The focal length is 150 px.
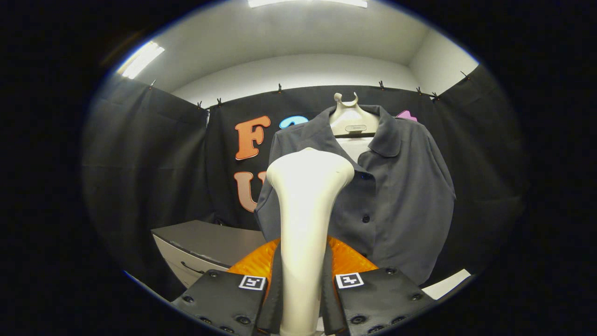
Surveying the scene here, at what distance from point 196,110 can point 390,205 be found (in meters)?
1.435

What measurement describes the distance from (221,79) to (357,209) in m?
2.354

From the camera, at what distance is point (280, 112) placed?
102.3 cm

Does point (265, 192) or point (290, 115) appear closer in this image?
point (265, 192)

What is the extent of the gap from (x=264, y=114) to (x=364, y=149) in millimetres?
966

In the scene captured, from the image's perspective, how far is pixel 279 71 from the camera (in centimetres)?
131.4

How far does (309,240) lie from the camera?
4.14 inches

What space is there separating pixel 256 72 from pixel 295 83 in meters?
0.705

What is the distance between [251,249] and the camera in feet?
1.340

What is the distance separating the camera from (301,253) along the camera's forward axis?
98mm

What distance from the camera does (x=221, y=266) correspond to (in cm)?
28.8

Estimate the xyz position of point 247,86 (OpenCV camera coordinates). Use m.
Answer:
(-0.579, -1.070, 1.289)

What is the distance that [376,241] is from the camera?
0.255m

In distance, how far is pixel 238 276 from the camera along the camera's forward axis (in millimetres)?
62

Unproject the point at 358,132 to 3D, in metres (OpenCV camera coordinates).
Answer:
(0.128, -0.109, 0.319)

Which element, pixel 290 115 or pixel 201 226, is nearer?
pixel 201 226

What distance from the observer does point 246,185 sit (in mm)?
1016

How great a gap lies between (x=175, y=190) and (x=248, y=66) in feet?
6.439

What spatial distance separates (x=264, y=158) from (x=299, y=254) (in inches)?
37.83

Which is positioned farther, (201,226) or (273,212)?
(201,226)

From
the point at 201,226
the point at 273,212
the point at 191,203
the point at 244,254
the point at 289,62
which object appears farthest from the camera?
the point at 289,62

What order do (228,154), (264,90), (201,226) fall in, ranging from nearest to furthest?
(201,226) → (228,154) → (264,90)

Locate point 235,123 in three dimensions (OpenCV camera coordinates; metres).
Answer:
(-0.529, -0.456, 1.071)
